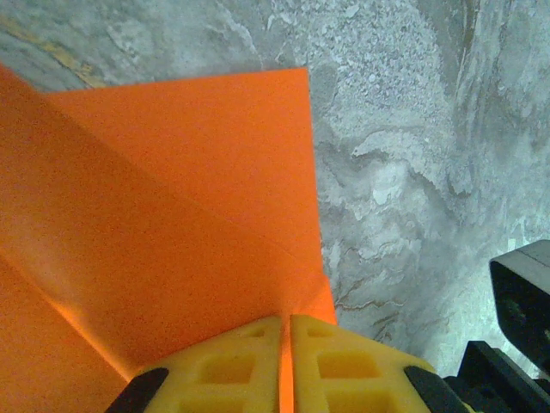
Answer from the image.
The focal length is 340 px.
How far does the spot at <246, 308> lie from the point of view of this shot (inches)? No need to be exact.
3 inches
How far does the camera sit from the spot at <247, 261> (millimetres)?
81 millimetres
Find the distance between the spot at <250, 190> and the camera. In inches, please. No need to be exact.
3 inches
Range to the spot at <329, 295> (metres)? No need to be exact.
0.11 metres
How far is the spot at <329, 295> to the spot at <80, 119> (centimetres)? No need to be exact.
9 centimetres
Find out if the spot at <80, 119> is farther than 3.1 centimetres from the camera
yes
